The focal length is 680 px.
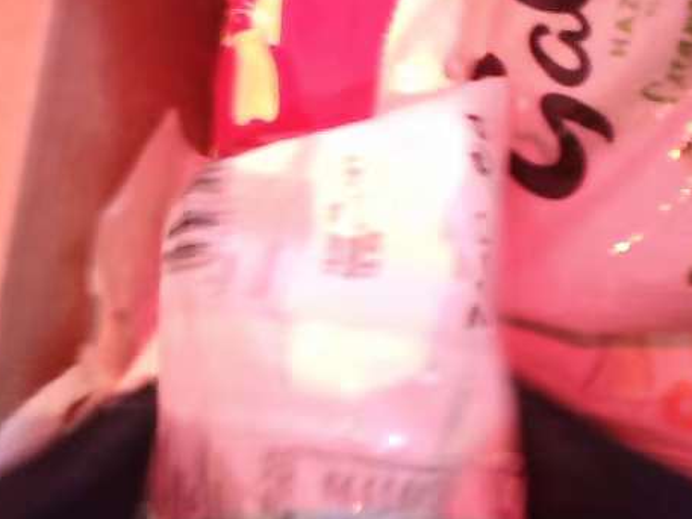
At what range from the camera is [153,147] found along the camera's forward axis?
0.495 ft

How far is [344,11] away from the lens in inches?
5.57

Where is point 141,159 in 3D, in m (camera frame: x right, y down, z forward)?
(-0.045, -0.022, 0.149)

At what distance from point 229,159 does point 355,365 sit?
0.042 meters

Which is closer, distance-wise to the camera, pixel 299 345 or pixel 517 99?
pixel 299 345

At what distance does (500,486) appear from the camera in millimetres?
101

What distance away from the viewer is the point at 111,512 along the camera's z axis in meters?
0.101

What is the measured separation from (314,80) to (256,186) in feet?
0.137

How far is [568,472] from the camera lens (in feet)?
0.324

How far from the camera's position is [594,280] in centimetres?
12.5

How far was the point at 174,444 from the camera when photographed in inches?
4.17

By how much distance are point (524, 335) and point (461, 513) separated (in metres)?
0.046

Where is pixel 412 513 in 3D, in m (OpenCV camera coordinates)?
(0.009, 0.035, 0.097)

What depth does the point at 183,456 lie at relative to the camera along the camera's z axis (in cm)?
10.5

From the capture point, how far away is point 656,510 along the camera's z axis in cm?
8.4

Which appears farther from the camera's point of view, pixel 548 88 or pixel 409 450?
pixel 548 88

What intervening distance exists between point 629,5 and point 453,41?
0.096ft

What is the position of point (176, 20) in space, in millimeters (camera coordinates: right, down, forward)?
(-40, -57, 160)

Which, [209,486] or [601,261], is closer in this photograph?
[209,486]

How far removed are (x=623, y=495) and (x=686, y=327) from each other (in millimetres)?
50
